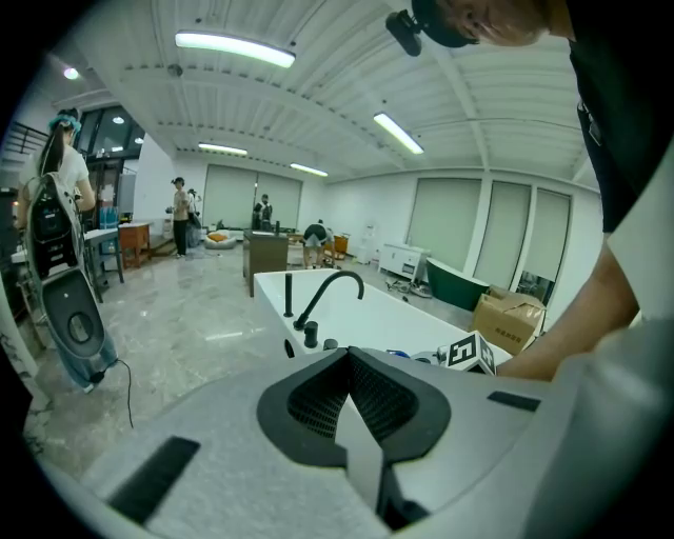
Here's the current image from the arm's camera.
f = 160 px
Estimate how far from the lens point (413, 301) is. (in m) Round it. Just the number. 2.5
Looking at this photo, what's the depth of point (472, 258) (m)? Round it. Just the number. 2.7
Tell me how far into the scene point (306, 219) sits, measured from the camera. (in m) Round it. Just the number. 6.2
